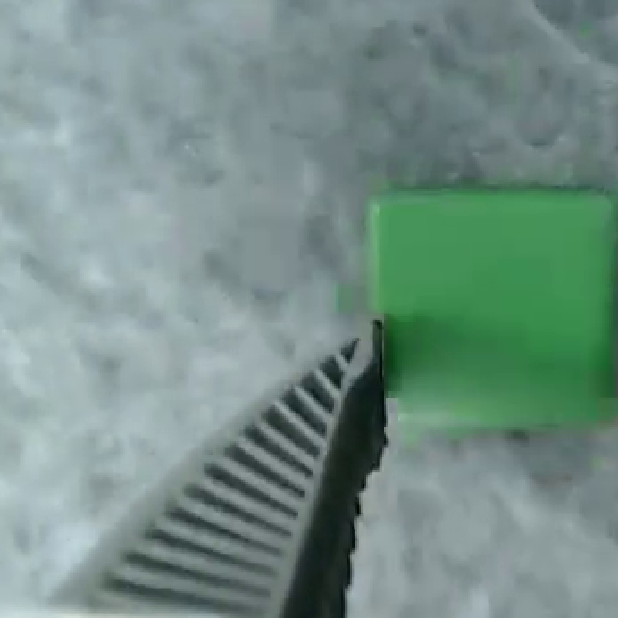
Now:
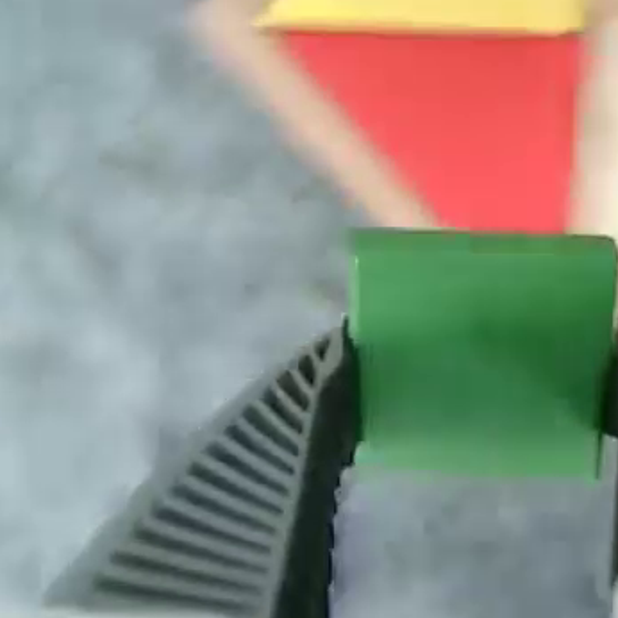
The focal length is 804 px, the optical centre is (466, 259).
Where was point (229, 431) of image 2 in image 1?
on the gripper
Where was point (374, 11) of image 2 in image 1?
out of view
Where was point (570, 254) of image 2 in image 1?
moved
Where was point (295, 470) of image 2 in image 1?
on the gripper
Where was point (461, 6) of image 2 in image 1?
out of view
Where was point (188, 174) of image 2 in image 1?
[596, 501]
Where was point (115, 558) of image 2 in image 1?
on the gripper
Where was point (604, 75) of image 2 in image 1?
out of view
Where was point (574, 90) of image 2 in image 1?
out of view
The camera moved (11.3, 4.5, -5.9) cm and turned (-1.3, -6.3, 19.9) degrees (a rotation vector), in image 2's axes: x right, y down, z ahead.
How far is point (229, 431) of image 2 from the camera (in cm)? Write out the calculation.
Match in image 1: it moves with the camera, so can't triangulate
Estimated depth ≈ 10.1 cm
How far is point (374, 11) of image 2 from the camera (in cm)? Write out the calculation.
Match in image 1: out of view, so can't triangulate
Estimated depth ≈ 17.0 cm
